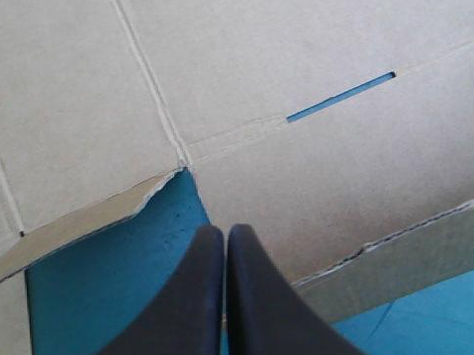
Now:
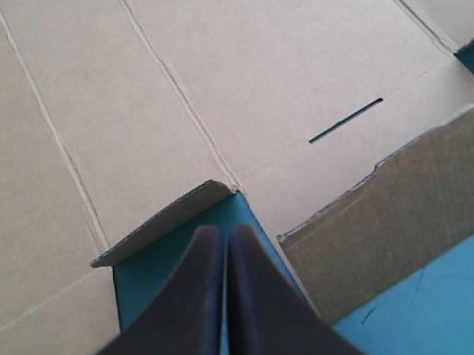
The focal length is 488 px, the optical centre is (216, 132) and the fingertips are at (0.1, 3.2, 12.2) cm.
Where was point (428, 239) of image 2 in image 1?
[409, 285]
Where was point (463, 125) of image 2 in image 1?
out of view
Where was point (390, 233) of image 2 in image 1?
[362, 292]
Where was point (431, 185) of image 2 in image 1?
[433, 253]
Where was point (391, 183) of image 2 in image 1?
[379, 261]
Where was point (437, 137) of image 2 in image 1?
[461, 218]
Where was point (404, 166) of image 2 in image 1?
[402, 246]
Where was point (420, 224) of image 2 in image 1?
[403, 280]
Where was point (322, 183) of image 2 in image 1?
[293, 177]
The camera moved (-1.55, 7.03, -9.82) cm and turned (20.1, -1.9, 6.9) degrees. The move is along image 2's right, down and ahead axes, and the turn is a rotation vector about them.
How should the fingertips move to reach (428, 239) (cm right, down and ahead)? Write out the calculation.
Match in image 1: (409, 285)
Lens distortion: small
Corrected for the turn = (409, 285) rotated by (-20.1, 1.9, -6.9) degrees = (500, 477)
Parallax in y = 477 - 239 = 238 px
Pixels from centre = 477 - 132 = 345 px
Depth = (focal length * move down - pixels from centre * move ahead) / parallax = (488 * 7.03 - 345 * (-9.82)) / 238 = (3430.64 - (-3387.9)) / 238 = 6818.54 / 238 = 28.6 cm
Right of the camera = (x - centre x) * depth / focal length = (428 - 216) * 28.6 / 488 = 12.4 cm
Down from the camera = (y - centre y) * depth / focal length = (239 - 132) * 28.6 / 488 = 6.3 cm
From the fingertips = (right, down, depth) - fingertips = (12.4, 6.3, 28.6) - (0.1, 3.2, 12.2) = (12.3, 3.1, 16.4) cm
Between the fingers? no
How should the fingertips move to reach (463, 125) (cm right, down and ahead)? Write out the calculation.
Match in image 1: out of view, so can't triangulate
Depth by eye ≈ 24.5 cm
Right of the camera = (x - centre x) * depth / focal length = (463 - 216) * 24.5 / 488 = 12.4 cm
Down from the camera = (y - centre y) * depth / focal length = (125 - 132) * 24.5 / 488 = -0.4 cm
From the fingertips = (right, down, depth) - fingertips = (12.4, -0.4, 24.5) - (0.1, 3.2, 12.2) = (12.3, -3.6, 12.3) cm
Between the fingers? no
